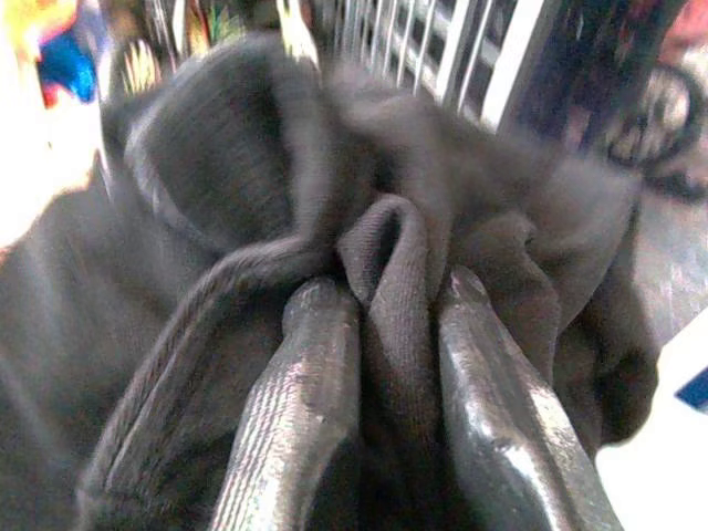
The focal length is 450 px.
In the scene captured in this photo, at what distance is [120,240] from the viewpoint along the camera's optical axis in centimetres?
10.3

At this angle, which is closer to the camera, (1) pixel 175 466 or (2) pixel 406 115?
(1) pixel 175 466

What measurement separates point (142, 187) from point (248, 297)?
0.033 metres

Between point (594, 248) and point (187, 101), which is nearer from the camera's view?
point (187, 101)

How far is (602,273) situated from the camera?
122 mm

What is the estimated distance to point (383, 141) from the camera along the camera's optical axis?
0.315ft

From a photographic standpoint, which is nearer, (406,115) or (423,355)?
(423,355)

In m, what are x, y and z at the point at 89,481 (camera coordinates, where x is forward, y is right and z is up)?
(0.069, -0.041, -0.034)

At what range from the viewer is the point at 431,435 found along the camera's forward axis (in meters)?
0.067

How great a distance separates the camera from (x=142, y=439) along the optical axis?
7.1 centimetres

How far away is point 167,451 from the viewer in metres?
0.073

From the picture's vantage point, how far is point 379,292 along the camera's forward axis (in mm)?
75

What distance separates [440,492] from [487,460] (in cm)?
1.5

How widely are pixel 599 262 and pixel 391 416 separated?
84 millimetres

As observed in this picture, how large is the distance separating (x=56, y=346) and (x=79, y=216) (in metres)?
0.031

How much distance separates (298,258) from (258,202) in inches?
0.71

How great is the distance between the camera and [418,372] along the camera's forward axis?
69mm

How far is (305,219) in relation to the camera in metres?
0.082

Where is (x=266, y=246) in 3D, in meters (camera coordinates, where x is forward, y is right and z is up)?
(0.082, -0.016, 0.003)

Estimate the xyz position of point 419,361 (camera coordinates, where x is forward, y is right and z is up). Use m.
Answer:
(0.069, 0.010, -0.016)
